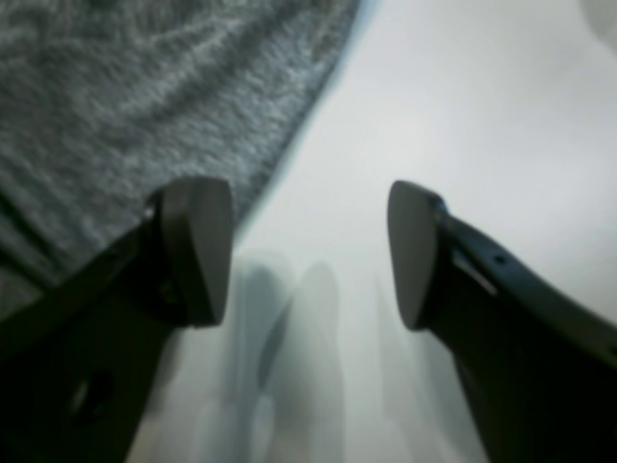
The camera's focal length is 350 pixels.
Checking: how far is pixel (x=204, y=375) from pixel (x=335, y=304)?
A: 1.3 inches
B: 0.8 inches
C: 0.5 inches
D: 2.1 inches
D
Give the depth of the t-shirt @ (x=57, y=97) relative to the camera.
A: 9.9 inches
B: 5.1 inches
B
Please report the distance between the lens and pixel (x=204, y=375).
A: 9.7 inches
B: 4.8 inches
B
